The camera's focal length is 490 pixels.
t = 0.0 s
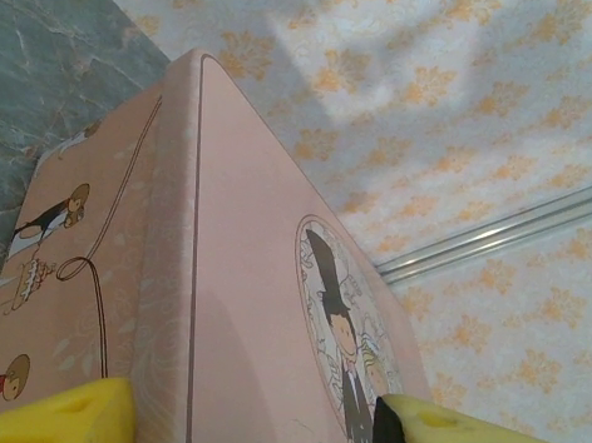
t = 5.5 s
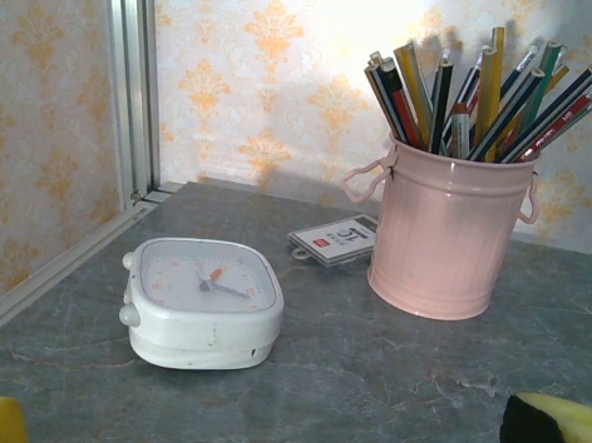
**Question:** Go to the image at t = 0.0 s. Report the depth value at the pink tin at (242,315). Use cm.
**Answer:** 12.1 centimeters

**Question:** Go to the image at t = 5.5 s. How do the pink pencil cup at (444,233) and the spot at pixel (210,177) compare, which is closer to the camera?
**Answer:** the pink pencil cup at (444,233)

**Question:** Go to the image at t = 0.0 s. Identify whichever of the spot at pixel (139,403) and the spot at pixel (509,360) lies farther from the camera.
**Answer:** the spot at pixel (509,360)

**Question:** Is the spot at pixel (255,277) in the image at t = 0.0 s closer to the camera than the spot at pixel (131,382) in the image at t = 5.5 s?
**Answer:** yes

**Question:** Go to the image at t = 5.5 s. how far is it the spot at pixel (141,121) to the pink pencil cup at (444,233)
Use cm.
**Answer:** 35.4 centimeters

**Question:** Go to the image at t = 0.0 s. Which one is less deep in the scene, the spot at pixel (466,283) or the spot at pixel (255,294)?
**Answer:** the spot at pixel (255,294)

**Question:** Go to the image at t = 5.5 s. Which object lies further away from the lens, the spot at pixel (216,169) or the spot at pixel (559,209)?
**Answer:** the spot at pixel (216,169)

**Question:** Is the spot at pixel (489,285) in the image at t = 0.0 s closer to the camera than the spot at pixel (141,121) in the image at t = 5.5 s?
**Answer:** no

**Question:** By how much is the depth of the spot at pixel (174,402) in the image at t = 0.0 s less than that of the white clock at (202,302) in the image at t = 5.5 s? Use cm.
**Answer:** 19.1 centimeters

